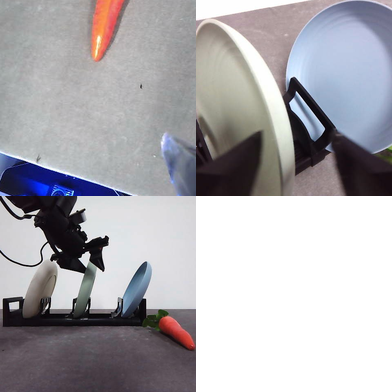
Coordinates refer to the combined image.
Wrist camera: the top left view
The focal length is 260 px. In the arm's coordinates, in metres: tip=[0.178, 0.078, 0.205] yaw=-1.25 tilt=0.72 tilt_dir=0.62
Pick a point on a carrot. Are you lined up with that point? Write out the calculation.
Carrot: at (110, 3)
Spot straight below the gripper: (112, 160)
Error right in the picture ≈ 0.006 m
Error up in the picture ≈ 0.194 m
Picture right, in the arm's axes = (cos(yaw), sin(yaw)) = (cos(-1.25), sin(-1.25)) = (0.315, -0.949)
Picture up, in the arm's axes = (-sin(yaw), cos(yaw)) = (0.949, 0.315)
Move = error right × picture right + error up × picture up = 0.006 × (0.315, -0.949) + 0.194 × (0.949, 0.315) = (0.186, 0.055) m
New position = tip + move = (0.178, 0.078) + (0.186, 0.055) = (0.364, 0.133) m
Distance to move = √(0.186² + 0.055²) = 0.194 m
Lined up (within 0.02 m)? 0.194 ≥ 0.02, so no
